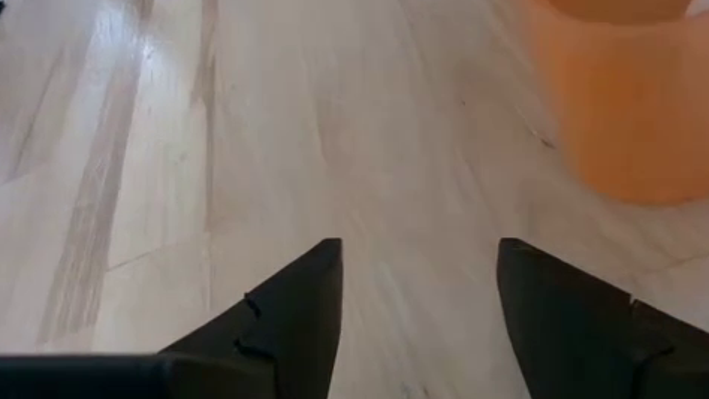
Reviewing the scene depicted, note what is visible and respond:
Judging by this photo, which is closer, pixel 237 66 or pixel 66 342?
pixel 66 342

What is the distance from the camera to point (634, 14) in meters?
0.151

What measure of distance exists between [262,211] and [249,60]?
8.8 centimetres

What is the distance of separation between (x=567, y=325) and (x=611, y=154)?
5.7cm

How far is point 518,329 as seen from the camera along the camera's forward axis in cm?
9.4

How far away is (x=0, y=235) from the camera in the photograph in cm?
22.6

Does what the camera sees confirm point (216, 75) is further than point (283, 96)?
Yes

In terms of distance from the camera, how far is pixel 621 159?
0.368 ft

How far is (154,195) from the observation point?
0.652 ft

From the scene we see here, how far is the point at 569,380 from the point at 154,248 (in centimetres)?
15.2

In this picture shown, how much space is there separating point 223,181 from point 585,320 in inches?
5.79

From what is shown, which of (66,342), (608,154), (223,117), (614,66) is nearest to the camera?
(614,66)

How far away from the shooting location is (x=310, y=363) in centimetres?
7.7

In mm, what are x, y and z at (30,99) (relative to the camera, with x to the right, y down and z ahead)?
(-193, -60, 290)

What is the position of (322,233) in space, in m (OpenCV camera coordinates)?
(-0.010, 0.011, 0.157)

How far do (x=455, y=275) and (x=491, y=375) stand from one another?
1.08 inches

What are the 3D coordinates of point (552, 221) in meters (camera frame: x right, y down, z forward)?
(0.054, 0.006, 0.129)

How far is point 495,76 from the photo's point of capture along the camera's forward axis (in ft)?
0.534

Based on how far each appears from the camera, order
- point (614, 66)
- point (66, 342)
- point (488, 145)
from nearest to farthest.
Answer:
point (614, 66) < point (488, 145) < point (66, 342)

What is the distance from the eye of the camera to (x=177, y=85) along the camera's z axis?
0.236 metres

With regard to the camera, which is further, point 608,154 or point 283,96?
point 283,96

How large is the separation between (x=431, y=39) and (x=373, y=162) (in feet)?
0.192

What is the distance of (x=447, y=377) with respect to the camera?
120 millimetres
